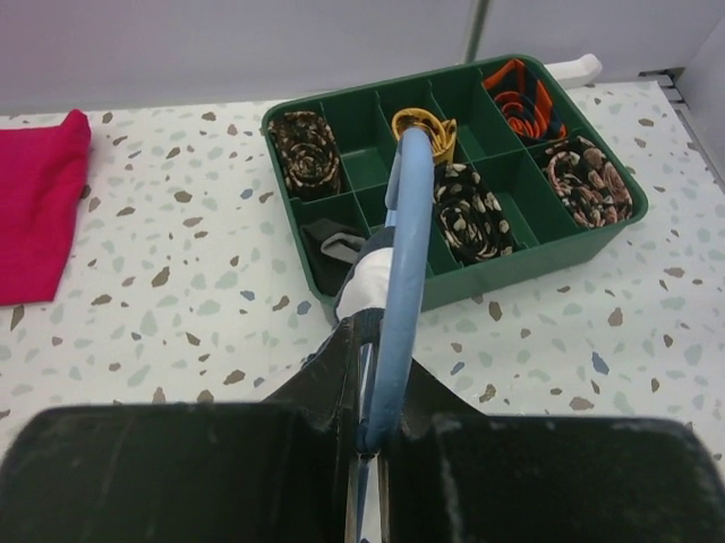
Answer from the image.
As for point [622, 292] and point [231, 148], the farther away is point [231, 148].
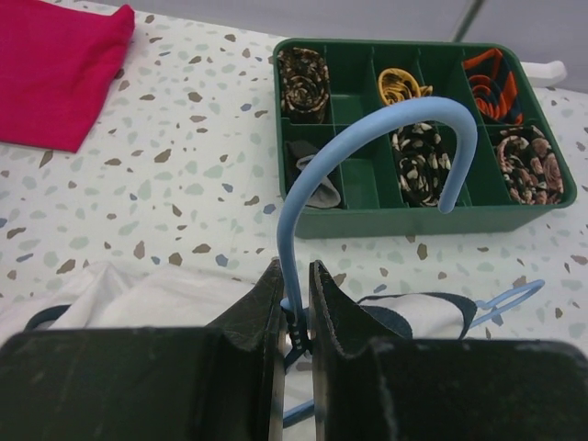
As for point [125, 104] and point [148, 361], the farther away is point [125, 104].
